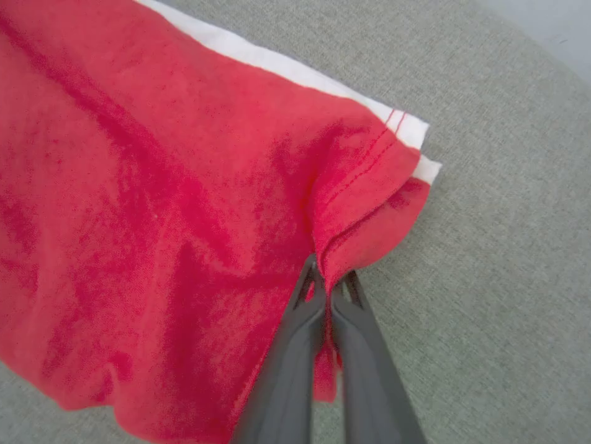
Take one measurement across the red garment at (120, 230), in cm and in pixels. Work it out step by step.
Real span ≈ 16.2 cm
Edge pixels: (48, 394), (203, 46)
Span in the image = √((203 - 48)² + (394 - 46)²) = 381 px
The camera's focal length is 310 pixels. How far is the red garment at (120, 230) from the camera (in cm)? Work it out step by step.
Depth = focal length · real span / span in the image = 310 · 16.2 / 381 = 13.2 cm
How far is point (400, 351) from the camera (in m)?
0.132
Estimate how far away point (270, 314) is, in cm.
12.1
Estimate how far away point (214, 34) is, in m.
0.153
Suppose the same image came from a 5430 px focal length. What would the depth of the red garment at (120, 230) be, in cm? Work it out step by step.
Depth = focal length · real span / span in the image = 5430 · 16.2 / 381 = 230.9 cm
